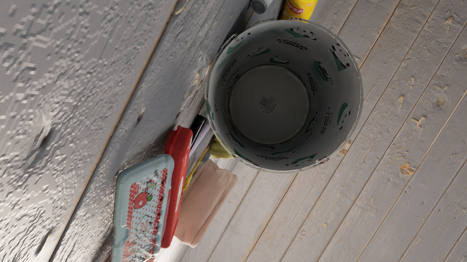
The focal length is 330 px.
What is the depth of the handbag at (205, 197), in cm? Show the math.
Edge pixels: (225, 169), (180, 241)
True span ≈ 21.3 cm
Apparent span = √((225 - 180)² + (241 - 169)²) = 85 px
Distance = focal length · true span / apparent span = 330 · 21.3 / 85 = 82.7 cm
